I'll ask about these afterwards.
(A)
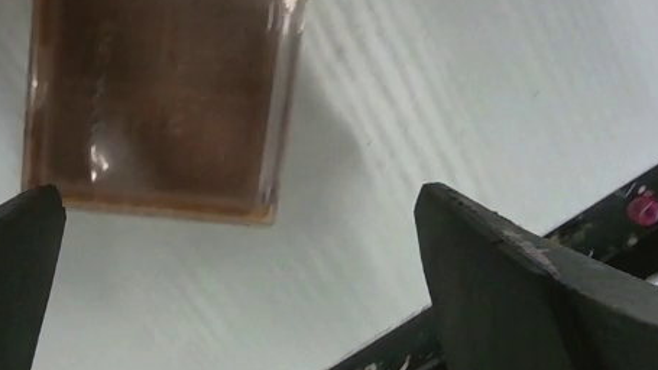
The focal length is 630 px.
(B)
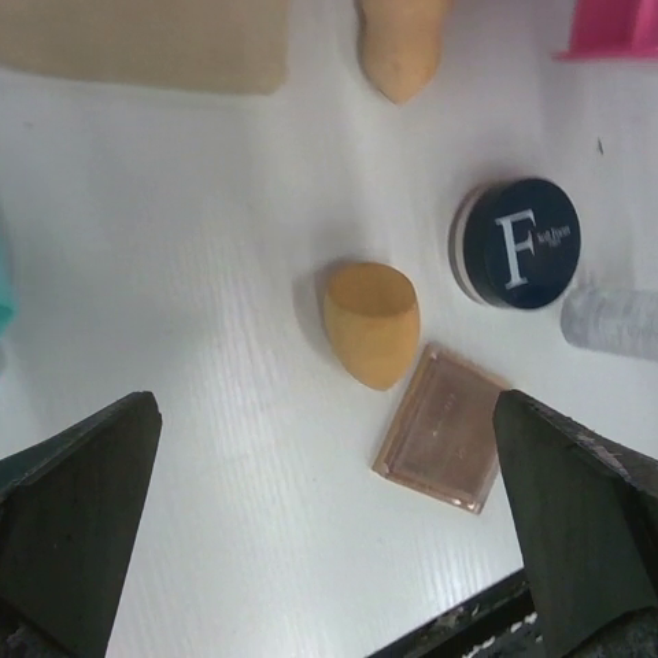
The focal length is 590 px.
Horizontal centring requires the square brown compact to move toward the left.
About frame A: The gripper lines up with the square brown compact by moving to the left.
